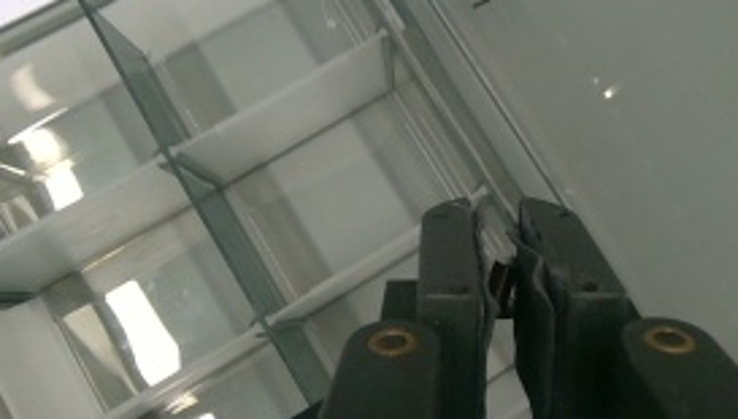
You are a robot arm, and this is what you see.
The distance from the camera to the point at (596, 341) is 2.8 in.
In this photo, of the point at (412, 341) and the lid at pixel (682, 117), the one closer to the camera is the point at (412, 341).
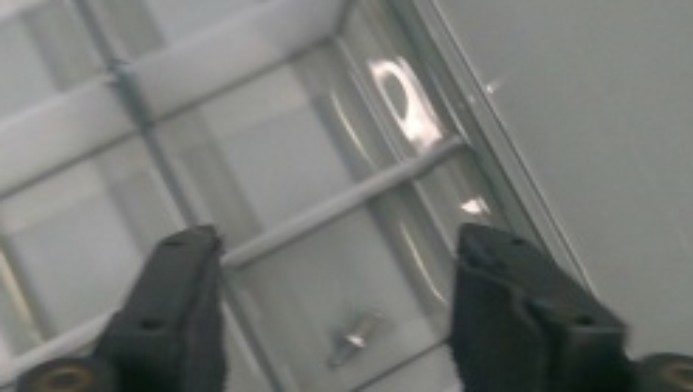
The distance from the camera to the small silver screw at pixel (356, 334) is 6.9 in.
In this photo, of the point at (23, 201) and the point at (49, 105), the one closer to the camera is the point at (49, 105).
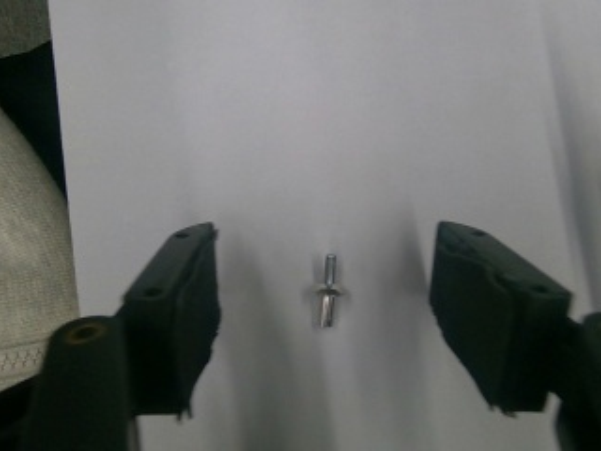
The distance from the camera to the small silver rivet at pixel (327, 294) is 4.3 in.
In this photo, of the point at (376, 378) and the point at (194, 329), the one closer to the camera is the point at (194, 329).
